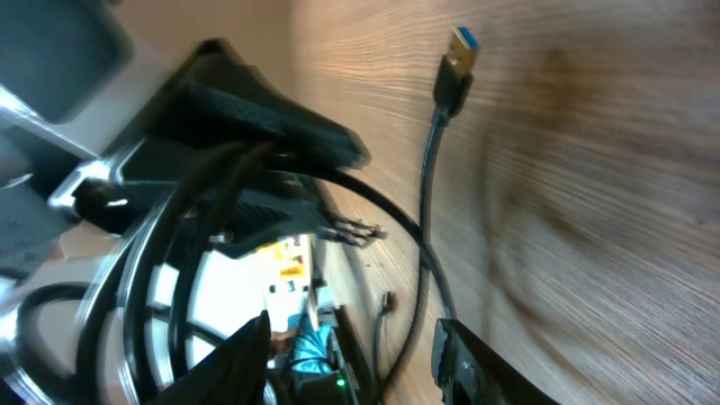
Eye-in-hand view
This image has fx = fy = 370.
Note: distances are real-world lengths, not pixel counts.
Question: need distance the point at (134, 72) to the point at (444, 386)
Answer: 15 cm.

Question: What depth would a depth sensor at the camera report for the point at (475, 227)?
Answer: 17 cm.

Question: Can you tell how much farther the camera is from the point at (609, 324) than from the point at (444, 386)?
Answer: 2 cm.

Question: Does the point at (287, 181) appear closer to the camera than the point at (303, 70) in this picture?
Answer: Yes.

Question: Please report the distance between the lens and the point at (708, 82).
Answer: 8 cm.

